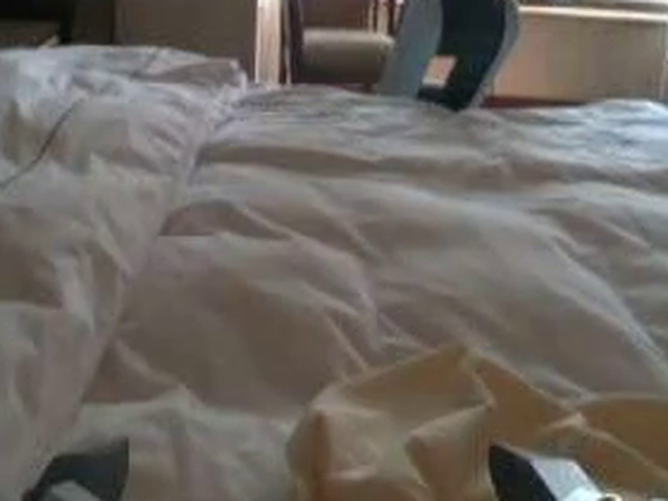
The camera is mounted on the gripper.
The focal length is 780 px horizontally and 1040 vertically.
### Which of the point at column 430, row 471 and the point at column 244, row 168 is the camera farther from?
the point at column 244, row 168

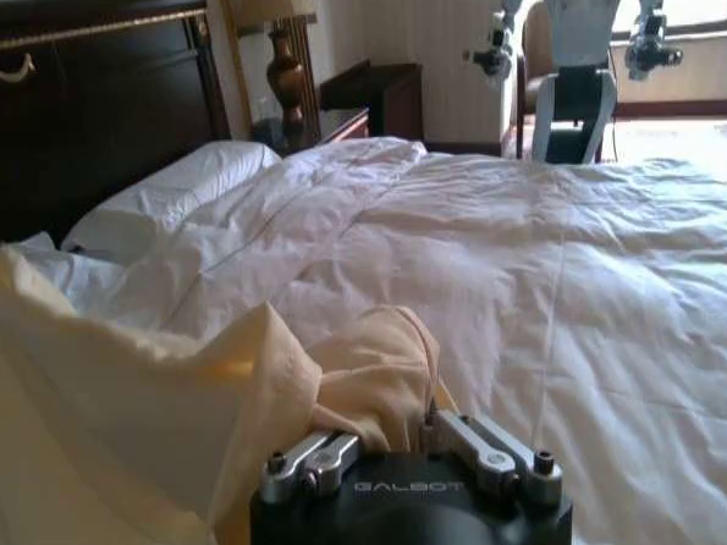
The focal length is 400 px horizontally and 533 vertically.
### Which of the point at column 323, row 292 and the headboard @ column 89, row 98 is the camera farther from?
the headboard @ column 89, row 98

